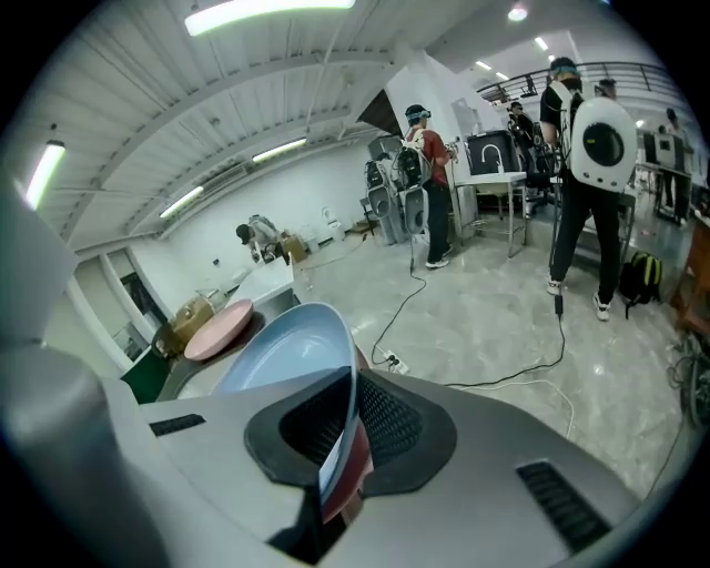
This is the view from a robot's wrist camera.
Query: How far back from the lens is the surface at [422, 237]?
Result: Roughly 2.25m.
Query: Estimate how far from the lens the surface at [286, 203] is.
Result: Somewhere near 4.02m.
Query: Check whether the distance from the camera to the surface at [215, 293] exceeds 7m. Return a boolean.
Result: false
